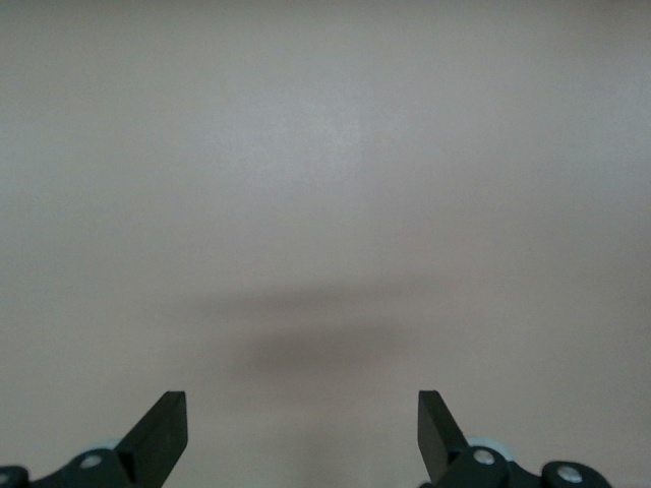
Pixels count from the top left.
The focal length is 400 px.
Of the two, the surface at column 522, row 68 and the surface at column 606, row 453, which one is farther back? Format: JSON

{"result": "surface at column 606, row 453"}

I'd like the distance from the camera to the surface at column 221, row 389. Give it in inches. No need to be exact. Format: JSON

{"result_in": 24}

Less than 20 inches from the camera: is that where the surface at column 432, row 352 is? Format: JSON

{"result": false}

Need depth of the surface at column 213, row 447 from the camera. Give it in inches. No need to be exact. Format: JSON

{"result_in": 25}

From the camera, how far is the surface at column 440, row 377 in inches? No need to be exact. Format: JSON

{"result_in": 25}

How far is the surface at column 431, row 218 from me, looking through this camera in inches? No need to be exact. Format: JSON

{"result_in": 23}

